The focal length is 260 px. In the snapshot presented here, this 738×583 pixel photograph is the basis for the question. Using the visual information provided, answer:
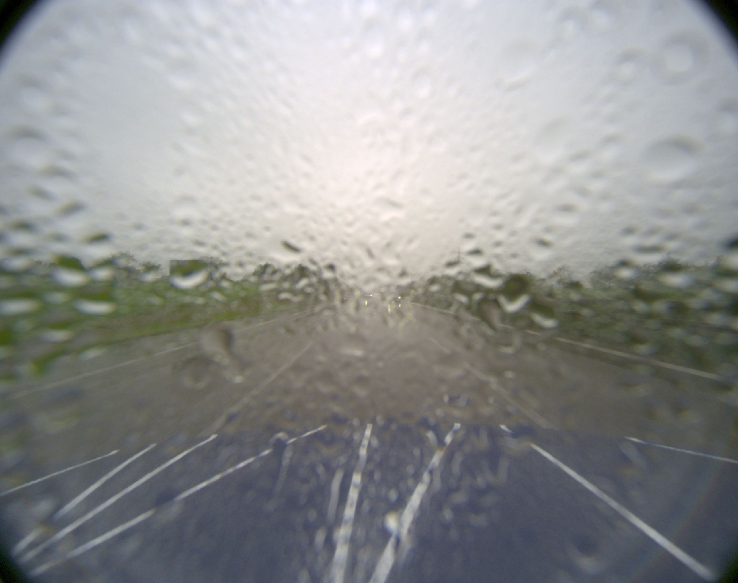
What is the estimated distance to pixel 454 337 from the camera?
9.14m

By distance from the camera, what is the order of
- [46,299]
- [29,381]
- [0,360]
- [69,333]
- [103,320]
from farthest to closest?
[46,299] → [103,320] → [69,333] → [0,360] → [29,381]

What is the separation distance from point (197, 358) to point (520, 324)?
39.7 ft

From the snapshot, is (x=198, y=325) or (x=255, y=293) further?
(x=255, y=293)

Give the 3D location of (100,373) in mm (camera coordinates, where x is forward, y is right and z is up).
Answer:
(5809, -6041, -1777)

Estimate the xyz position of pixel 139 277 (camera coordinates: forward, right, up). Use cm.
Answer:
(5722, -5107, 376)

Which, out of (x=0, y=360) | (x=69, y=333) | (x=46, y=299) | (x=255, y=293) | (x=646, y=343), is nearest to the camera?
(x=646, y=343)

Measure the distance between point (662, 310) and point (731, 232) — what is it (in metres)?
2.00

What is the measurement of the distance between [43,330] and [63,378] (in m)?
9.93

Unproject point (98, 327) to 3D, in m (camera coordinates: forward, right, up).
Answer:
(13.07, -13.70, -1.66)

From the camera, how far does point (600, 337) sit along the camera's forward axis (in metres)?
7.49

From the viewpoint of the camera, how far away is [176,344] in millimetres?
9195

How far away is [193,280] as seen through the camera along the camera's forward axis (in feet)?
58.5

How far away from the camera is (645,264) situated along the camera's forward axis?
54948 mm

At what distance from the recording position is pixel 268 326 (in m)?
13.7

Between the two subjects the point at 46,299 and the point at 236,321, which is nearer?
the point at 236,321

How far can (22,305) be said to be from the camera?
60.0ft

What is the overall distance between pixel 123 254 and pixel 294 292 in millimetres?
38788

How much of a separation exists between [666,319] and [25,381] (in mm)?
15018

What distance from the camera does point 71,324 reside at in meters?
12.7

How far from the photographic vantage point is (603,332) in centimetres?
744

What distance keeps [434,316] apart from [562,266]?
82.7 m

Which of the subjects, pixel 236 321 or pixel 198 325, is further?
pixel 236 321
